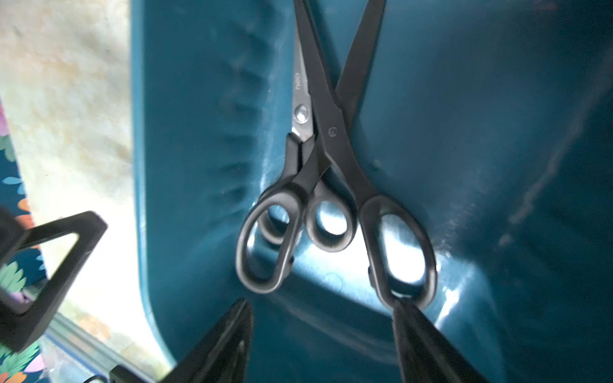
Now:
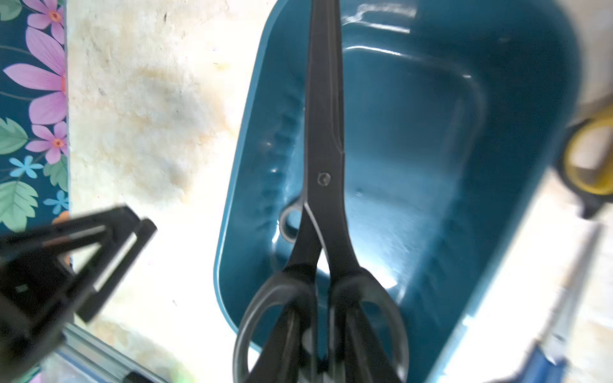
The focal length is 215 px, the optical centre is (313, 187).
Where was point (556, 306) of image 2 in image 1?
out of view
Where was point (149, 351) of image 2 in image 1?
[132, 349]
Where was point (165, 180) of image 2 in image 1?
[111, 152]
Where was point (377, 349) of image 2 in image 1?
on the gripper
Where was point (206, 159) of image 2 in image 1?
hidden
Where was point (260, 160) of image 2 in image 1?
[198, 111]
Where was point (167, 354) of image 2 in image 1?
[149, 353]
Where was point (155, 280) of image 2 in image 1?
[123, 274]
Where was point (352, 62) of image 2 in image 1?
out of view
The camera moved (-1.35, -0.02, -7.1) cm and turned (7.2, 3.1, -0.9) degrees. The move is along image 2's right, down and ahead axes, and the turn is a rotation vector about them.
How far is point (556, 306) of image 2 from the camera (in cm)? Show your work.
In image 1: out of view, so can't triangulate
Estimated depth ≈ 16.0 cm
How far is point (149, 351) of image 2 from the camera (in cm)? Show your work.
In image 1: (132, 349)
Lens distortion: small, but non-square pixels can throw off triangulation
Estimated depth ≈ 30.1 cm
